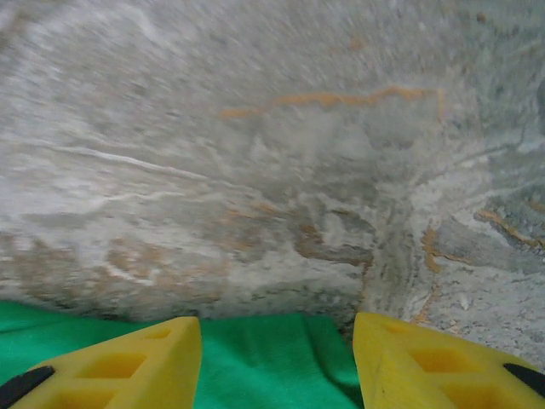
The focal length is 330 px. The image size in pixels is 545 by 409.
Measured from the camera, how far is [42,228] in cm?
13.5

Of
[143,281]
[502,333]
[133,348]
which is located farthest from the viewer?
[143,281]

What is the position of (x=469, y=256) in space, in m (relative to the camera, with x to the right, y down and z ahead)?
(0.058, 0.015, 0.098)

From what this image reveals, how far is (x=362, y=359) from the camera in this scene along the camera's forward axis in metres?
0.086

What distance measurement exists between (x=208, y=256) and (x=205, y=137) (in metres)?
0.042

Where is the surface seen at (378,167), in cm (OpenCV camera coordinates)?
(3.2, -1.1, 10.0)

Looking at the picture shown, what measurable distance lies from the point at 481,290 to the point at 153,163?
0.374 ft

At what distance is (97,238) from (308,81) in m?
0.098

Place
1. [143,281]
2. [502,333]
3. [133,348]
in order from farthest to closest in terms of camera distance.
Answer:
1. [143,281]
2. [502,333]
3. [133,348]

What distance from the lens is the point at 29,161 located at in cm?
13.1

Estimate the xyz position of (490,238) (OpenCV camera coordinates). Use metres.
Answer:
(0.063, 0.010, 0.096)

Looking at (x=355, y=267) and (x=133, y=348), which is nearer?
(x=133, y=348)

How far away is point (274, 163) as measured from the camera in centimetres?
10.8

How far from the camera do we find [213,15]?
0.105 m

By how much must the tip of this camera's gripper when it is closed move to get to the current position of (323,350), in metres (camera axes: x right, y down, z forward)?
(0.015, 0.013, 0.016)

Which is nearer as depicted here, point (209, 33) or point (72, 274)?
point (209, 33)

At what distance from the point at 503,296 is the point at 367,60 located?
8.0 centimetres

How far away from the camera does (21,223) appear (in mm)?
137

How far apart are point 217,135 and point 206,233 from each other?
34 mm

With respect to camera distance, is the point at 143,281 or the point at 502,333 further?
the point at 143,281

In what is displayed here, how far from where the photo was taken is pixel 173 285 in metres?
0.124

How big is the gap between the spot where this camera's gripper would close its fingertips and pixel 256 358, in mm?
24

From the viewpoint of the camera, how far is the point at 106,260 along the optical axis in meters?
0.129

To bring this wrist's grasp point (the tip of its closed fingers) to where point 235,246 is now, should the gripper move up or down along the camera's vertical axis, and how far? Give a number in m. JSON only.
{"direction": "up", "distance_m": 0.021}

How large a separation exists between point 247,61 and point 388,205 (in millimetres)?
63

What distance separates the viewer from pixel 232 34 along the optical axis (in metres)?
0.105

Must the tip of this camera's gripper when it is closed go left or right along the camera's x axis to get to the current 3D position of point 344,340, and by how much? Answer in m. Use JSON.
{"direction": "right", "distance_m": 0.023}
